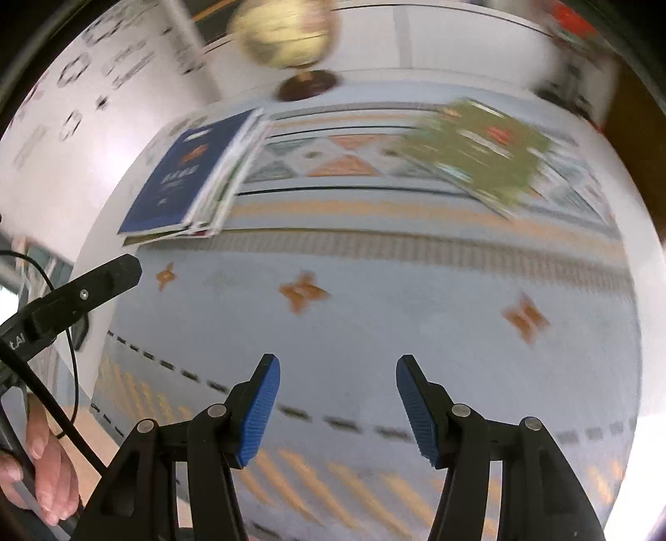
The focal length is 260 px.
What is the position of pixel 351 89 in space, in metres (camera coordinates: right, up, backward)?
(0.028, 0.385, -0.368)

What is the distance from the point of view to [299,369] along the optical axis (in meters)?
0.202

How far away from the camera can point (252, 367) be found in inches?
8.33

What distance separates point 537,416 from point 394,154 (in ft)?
1.021

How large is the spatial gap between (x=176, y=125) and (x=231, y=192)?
60.2cm

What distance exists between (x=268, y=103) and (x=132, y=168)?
489 millimetres

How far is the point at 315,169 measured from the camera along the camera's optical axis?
288 millimetres

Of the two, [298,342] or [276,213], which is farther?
[276,213]

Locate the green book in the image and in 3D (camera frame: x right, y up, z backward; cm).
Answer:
(479, 150), at (17.7, 17.8, -24.4)

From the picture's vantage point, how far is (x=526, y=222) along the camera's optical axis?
0.203 metres

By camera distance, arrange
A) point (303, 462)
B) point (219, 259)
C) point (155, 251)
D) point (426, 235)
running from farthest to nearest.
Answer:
point (155, 251)
point (219, 259)
point (426, 235)
point (303, 462)

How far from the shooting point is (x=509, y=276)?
190mm

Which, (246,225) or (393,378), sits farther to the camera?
(246,225)

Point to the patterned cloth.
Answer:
(375, 300)

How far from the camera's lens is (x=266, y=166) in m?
0.314

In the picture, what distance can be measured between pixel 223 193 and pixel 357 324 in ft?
0.734

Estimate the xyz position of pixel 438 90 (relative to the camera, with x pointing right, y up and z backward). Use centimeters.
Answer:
(18.3, 36.4, -32.3)

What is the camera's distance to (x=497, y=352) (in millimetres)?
171

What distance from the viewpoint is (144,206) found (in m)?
0.271
